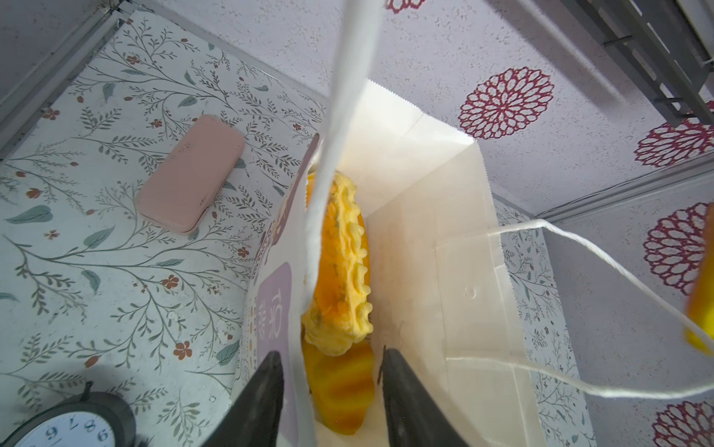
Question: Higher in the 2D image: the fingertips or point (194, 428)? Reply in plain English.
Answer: The fingertips are higher in the 2D image.

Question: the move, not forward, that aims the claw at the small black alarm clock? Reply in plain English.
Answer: Adjust 21.2 cm left and 15.5 cm down.

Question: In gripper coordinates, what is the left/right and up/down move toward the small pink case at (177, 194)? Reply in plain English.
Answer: You'd move 19.4 cm left and 2.4 cm down.

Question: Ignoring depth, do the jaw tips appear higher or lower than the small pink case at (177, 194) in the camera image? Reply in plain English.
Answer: The jaw tips are lower in the camera image.

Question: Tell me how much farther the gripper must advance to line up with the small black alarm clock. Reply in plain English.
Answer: About 6.3 cm along the axis.

